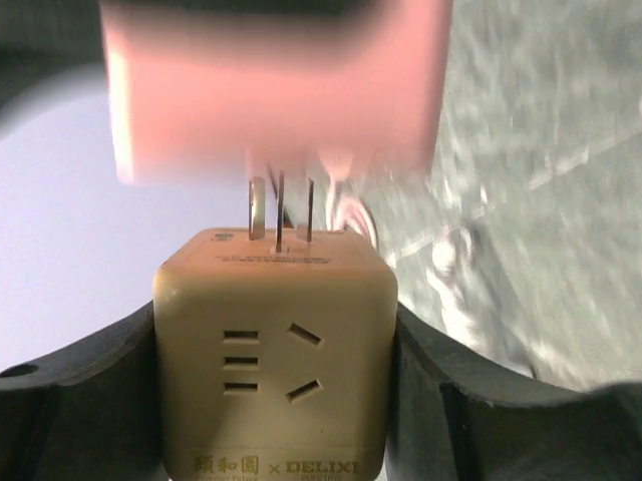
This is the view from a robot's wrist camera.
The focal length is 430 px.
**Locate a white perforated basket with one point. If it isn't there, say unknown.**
unknown

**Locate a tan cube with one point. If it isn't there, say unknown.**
<275, 351>

